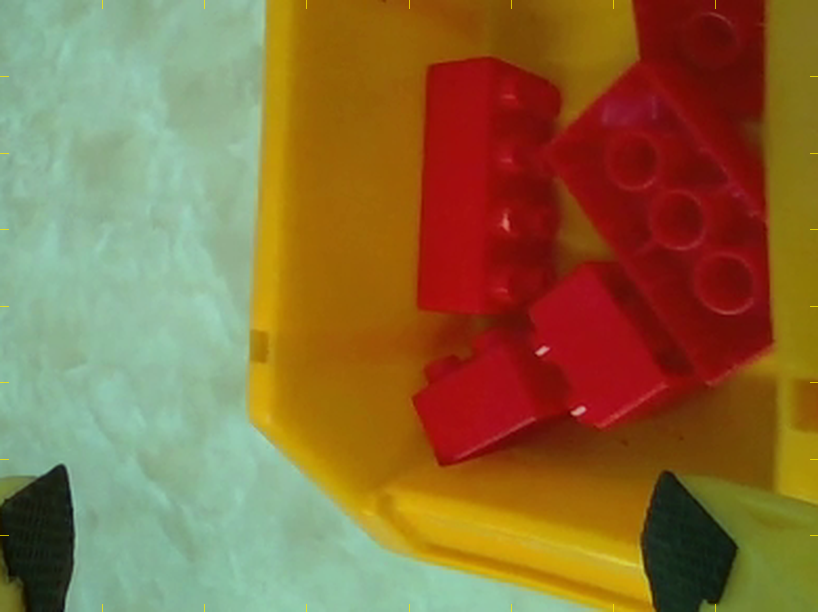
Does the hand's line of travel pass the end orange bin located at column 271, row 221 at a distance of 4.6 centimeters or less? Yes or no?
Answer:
yes
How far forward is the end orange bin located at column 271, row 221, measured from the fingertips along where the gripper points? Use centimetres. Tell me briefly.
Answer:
Looks like 9.8 centimeters.
